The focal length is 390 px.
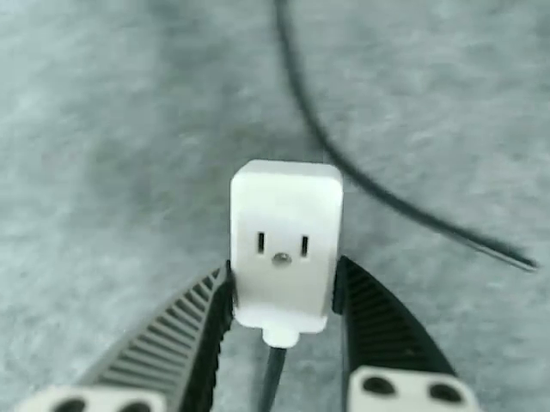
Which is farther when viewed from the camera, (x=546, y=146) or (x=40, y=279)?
(x=40, y=279)

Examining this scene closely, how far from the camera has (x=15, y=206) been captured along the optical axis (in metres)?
0.15

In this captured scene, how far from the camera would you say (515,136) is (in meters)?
0.12

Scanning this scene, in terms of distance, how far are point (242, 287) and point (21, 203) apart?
9.9cm

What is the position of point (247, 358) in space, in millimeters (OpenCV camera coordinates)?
(-10, 59, 151)

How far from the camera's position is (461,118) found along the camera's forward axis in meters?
0.12

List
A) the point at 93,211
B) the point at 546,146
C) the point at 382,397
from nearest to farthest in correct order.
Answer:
the point at 382,397 < the point at 546,146 < the point at 93,211

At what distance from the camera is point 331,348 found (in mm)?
144

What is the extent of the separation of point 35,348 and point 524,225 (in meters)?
0.19

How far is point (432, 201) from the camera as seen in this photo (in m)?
0.13

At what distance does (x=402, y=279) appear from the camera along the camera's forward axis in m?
0.13

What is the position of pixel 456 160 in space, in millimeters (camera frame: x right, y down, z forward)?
(58, -14, 123)

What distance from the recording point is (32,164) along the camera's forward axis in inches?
5.79

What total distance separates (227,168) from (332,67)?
48 millimetres

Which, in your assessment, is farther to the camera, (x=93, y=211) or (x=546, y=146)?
(x=93, y=211)

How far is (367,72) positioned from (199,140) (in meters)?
0.06

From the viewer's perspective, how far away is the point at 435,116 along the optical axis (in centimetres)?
12.1

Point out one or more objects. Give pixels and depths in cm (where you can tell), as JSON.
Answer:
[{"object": "white outlet socket", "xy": [285, 239], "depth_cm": 11.0}, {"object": "black cord", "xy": [345, 162]}]
